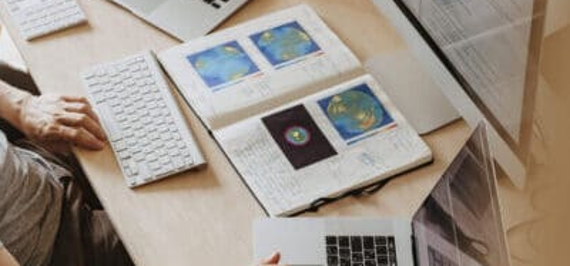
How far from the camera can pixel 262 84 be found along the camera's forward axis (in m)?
1.71

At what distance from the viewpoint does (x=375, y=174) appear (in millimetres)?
1586

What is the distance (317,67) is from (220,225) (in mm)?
358

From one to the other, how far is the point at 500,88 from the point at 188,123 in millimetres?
537

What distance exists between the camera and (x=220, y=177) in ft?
5.26

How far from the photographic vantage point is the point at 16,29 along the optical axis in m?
1.81

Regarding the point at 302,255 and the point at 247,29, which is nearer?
the point at 302,255

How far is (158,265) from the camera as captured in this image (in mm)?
1491

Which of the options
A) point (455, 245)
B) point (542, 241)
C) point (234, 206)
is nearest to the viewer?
point (542, 241)

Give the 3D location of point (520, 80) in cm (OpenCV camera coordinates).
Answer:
(30, -7, 131)

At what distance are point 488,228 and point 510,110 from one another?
20cm

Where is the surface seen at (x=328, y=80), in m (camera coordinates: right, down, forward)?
(0.07, -0.09, 1.72)

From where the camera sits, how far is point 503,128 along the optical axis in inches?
55.4

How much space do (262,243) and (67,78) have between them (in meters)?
0.49

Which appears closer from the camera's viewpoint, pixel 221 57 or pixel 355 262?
pixel 355 262

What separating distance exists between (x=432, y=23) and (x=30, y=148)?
75 centimetres

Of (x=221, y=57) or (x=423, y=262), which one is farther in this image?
(x=221, y=57)

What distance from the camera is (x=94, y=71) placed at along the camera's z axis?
174 centimetres

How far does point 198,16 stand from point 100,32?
181mm

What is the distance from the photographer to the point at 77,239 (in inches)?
65.6

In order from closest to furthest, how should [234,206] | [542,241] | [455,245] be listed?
[542,241] < [455,245] < [234,206]

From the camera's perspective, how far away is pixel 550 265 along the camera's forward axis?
0.24 m

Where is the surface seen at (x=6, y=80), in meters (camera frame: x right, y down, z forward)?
(-0.52, -0.10, 1.85)
